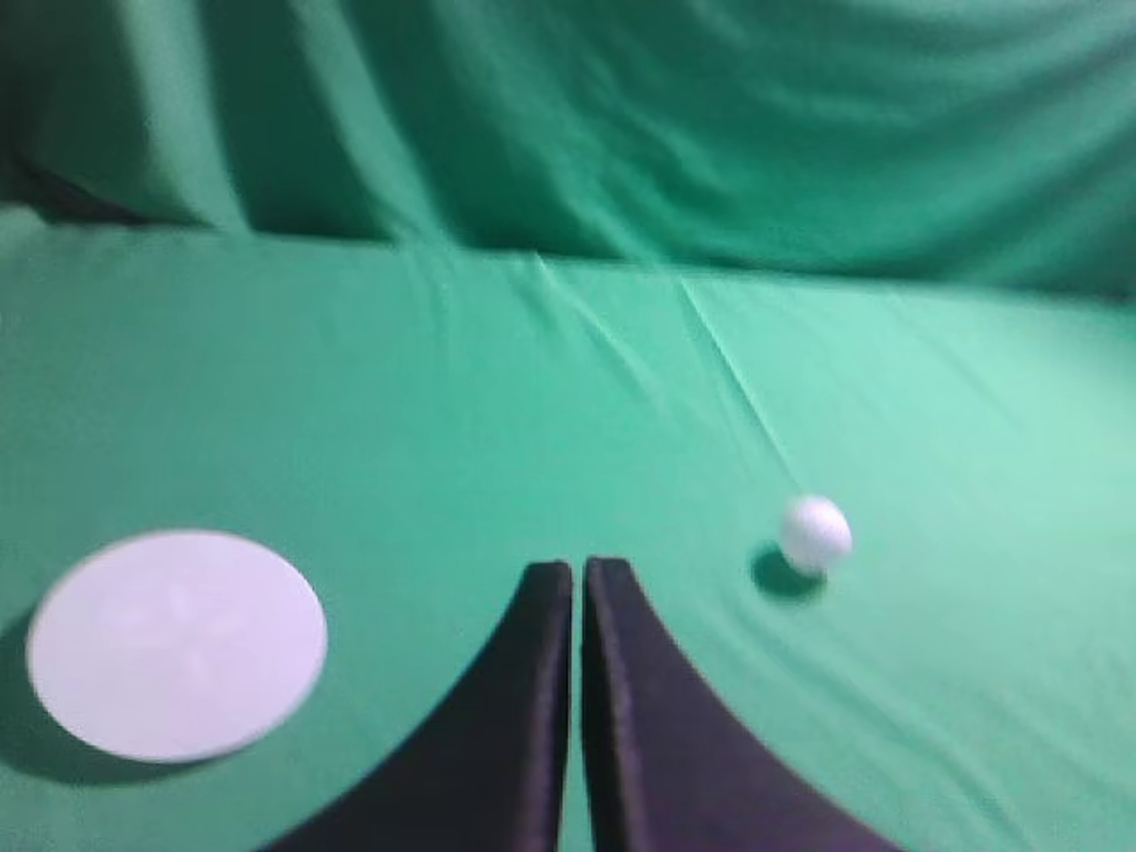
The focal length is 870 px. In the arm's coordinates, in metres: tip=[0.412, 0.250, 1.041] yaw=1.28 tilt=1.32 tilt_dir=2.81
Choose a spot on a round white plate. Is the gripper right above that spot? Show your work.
Round white plate: at (180, 643)
Spot straight below the gripper: below the image
Offset right in the image ≈ -0.132 m
Offset up in the image ≈ 0.167 m
Image right, in the arm's axes = (cos(yaw), sin(yaw)) = (cos(1.28), sin(1.28)) = (0.287, 0.958)
Image up, in the arm's axes = (-sin(yaw), cos(yaw)) = (-0.958, 0.287)
Move = offset right × image right + offset up × image up = -0.132 × (0.287, 0.958) + 0.167 × (-0.958, 0.287) = (-0.198, -0.079) m
Target = tip + move = (0.412, 0.250) + (-0.198, -0.079) = (0.214, 0.171) m
Distance to move = √((-0.198)² + (-0.079)²) = 0.213 m
Lined up (within 0.02 m)? 0.213 ≥ 0.02, so no
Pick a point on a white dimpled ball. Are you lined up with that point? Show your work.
White dimpled ball: at (813, 528)
Spot straight below the gripper: below the image
Offset right in the image ≈ 0.173 m
Offset up in the image ≈ 0.275 m
Image right, in the arm's axes = (cos(yaw), sin(yaw)) = (cos(1.28), sin(1.28)) = (0.287, 0.958)
Image up, in the arm's axes = (-sin(yaw), cos(yaw)) = (-0.958, 0.287)
Move = offset right × image right + offset up × image up = 0.173 × (0.287, 0.958) + 0.275 × (-0.958, 0.287) = (-0.214, 0.245) m
Target = tip + move = (0.412, 0.250) + (-0.214, 0.245) = (0.198, 0.495) m
Distance to move = √((-0.214)² + 0.245²) = 0.325 m
Lined up (within 0.02 m)? 0.325 ≥ 0.02, so no
